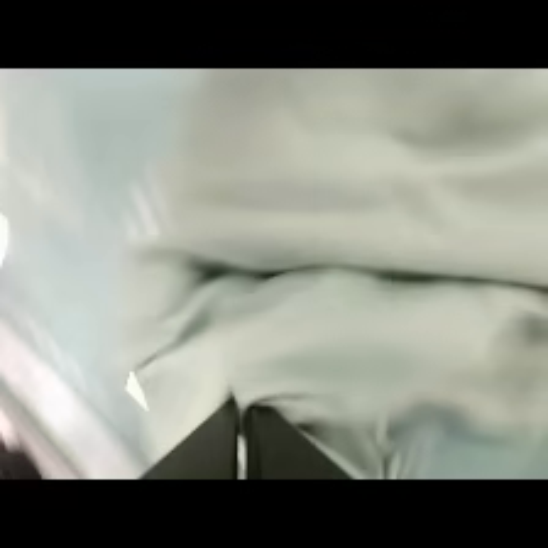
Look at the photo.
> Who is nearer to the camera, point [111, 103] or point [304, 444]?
Point [304, 444], it seems.
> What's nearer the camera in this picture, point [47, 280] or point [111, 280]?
Point [111, 280] is in front.
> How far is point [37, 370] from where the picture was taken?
Depth: 535 millimeters.
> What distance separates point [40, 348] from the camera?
I'd say 534 millimeters.
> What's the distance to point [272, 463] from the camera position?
Around 143 millimeters.
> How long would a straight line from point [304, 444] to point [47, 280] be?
Approximately 418 millimeters.
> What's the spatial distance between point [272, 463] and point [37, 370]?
About 440 millimeters apart.
